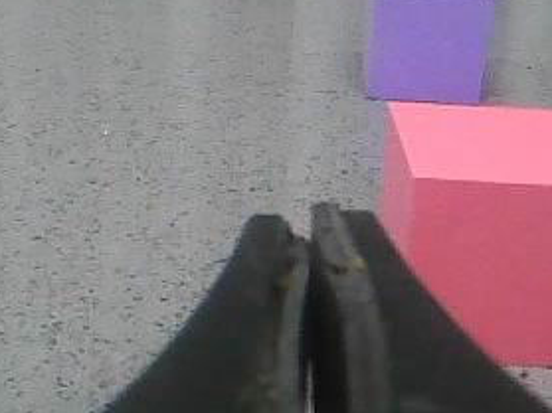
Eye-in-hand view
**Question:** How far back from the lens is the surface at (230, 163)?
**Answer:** 42.2 cm

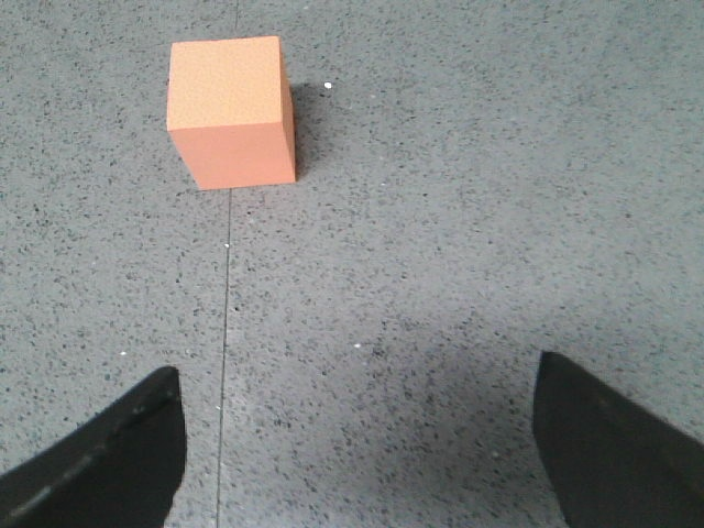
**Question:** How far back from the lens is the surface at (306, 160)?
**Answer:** 34.4 cm

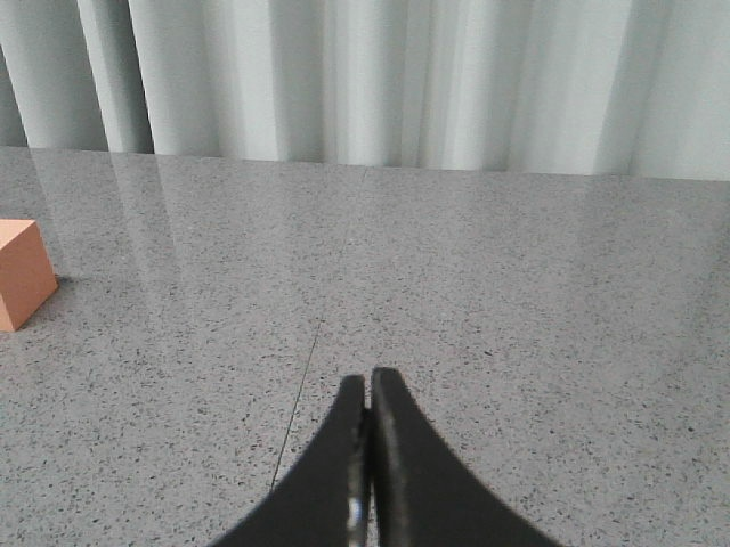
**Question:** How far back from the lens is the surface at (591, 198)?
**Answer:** 62.6 cm

